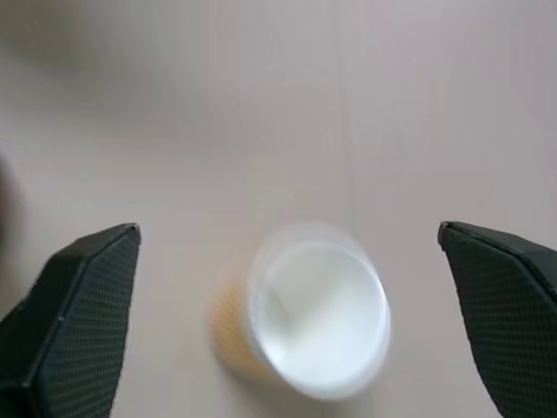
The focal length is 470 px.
Who's closer to the camera, the surface at (x=391, y=113) or the surface at (x=246, y=402)? Tell me briefly.
That would be the surface at (x=246, y=402).
Range to the surface at (x=267, y=354)? Give it in inches. Roughly is fine. Tell me briefly.
9 in or so.
please estimate depth for the surface at (x=87, y=384)
Give it in inches. Roughly is fine. Tell me briefly.
3 in, roughly.
